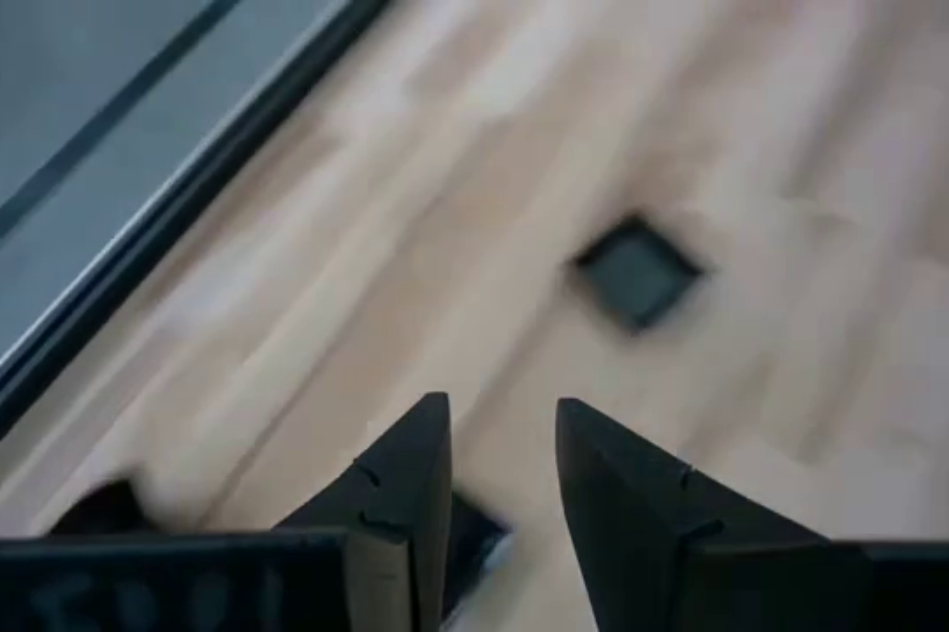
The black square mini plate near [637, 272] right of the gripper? yes
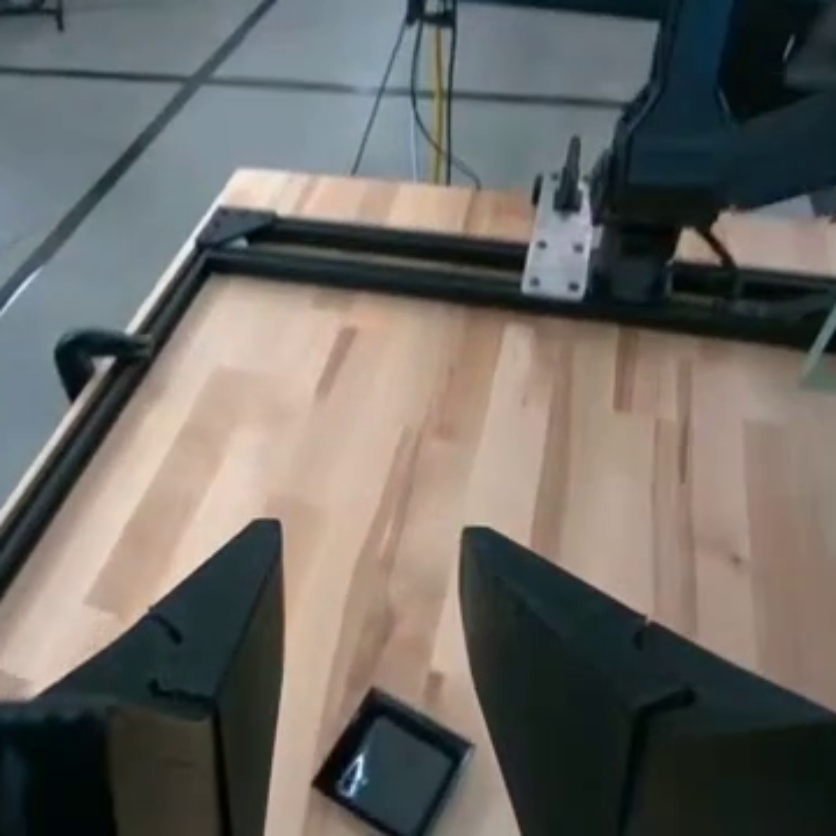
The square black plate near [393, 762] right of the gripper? yes
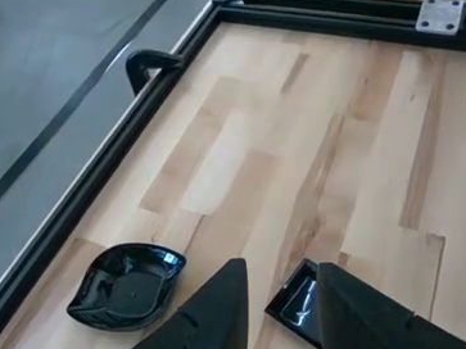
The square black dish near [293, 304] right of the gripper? yes
